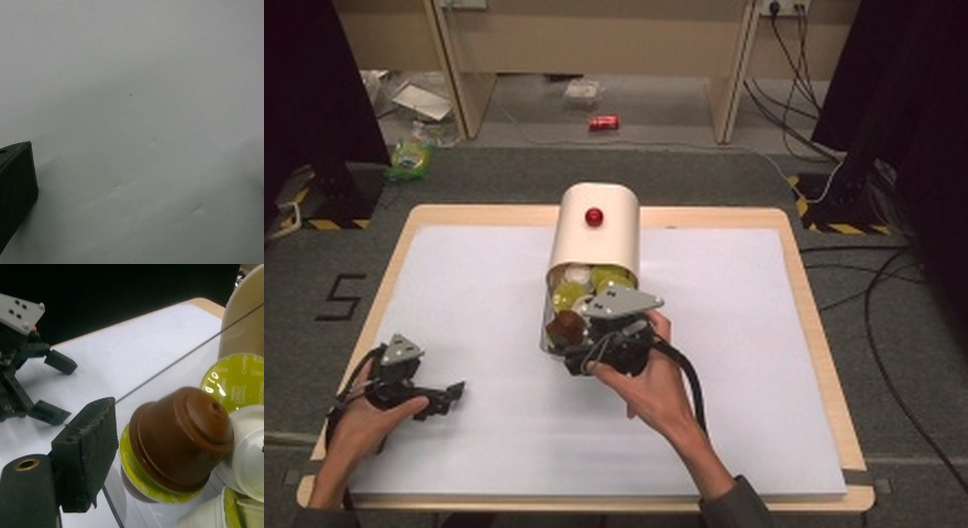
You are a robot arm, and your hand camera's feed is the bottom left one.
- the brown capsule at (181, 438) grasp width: 5 centimetres
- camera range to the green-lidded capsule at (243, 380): 14 centimetres
